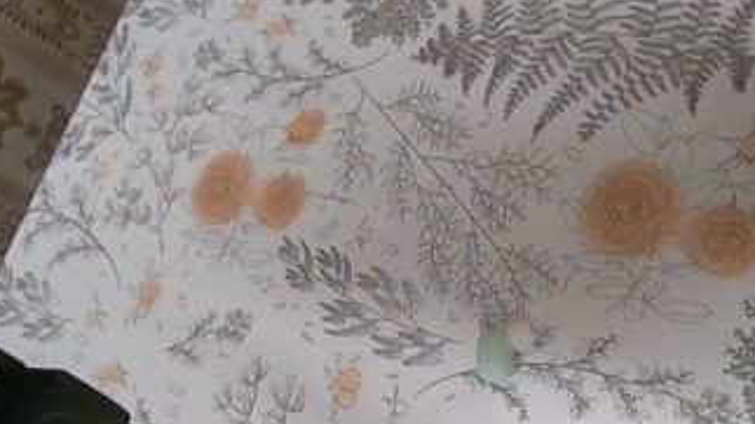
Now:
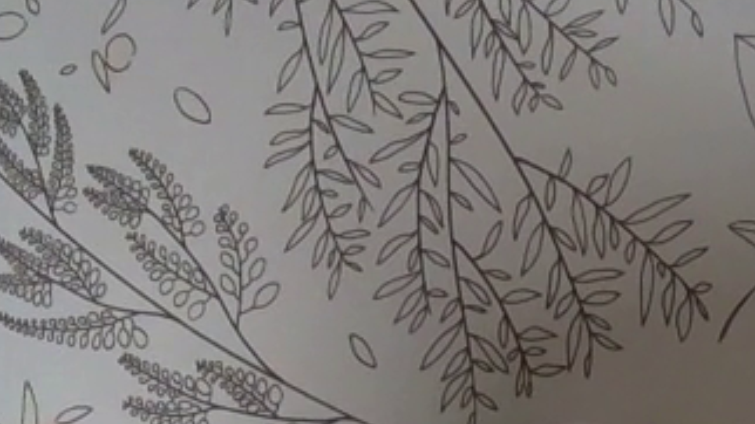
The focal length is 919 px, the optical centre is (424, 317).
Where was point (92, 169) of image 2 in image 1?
[358, 275]
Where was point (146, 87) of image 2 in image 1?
[376, 245]
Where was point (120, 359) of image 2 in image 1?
[371, 337]
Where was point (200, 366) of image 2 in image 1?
[399, 333]
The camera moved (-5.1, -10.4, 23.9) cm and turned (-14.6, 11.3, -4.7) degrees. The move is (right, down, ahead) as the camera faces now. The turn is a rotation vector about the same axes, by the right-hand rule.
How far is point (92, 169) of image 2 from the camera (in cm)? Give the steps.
Match in image 1: (358, 275)
Lens distortion: small
Corrected for the turn = (358, 275) rotated by (14.6, -11.3, 4.7) degrees = (176, 12)
Parallax in y = 12 − 169 = -157 px
Pixels from centre = 12 − 317 = -305 px
Depth = (focal length × move down − pixels from centre × move ahead) / parallax = (919 × (-10.4) − (-305) × 23.9) / (-157) = (-9557.6 − (-7289.5)) / (-157) = -2268.1 / (-157) = 14.4 cm
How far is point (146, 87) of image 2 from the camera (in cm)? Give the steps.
Match in image 1: (376, 245)
Lens distortion: small
Corrected for the turn = (376, 245) rotated by (14.6, -11.3, 4.7) degrees = (198, -20)
Parallax in y = -20 − 87 = -107 px
Pixels from centre = -20 − 317 = -337 px
Depth = (focal length × move down − pixels from centre × move ahead) / parallax = (919 × (-10.4) − (-337) × 23.9) / (-107) = (-9557.6 − (-8054.3)) / (-107) = -1503.3 / (-107) = 14.0 cm
